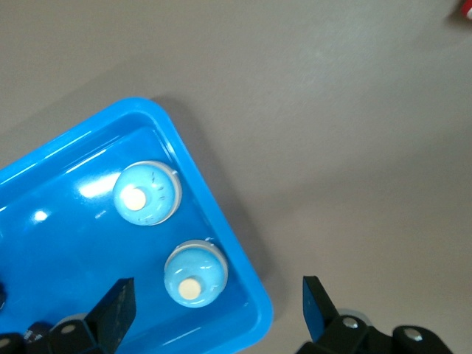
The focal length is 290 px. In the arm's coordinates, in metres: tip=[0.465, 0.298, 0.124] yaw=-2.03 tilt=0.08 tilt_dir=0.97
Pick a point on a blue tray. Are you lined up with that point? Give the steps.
Blue tray: at (68, 245)
Going straight down, the gripper lands at: (233, 231)
Gap right in the image ~ -0.178 m
Gap up in the image ~ -0.024 m
Image right, in the arm's axes = (cos(yaw), sin(yaw)) = (cos(-2.03), sin(-2.03)) = (-0.443, -0.896)
Image up, in the arm's axes = (-sin(yaw), cos(yaw)) = (0.896, -0.443)
Move = gap right * image right + gap up * image up = -0.178 * (-0.443, -0.896) + (-0.024) * (0.896, -0.443) = (0.057, 0.170) m
Target = tip + move = (0.465, 0.298) + (0.057, 0.170) = (0.522, 0.468) m
Distance to move = sqrt(0.057**2 + 0.170**2) = 0.179 m
Lined up (within 0.02 m)? 0.179 >= 0.02, so no
